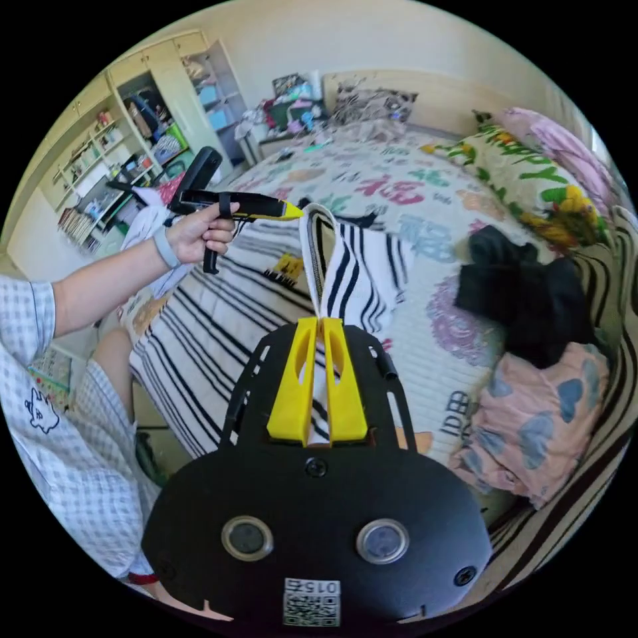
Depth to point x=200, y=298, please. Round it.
37 cm.

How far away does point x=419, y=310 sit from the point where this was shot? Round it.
27 cm.

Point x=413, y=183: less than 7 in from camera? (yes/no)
No.

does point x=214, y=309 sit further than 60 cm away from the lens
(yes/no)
No.

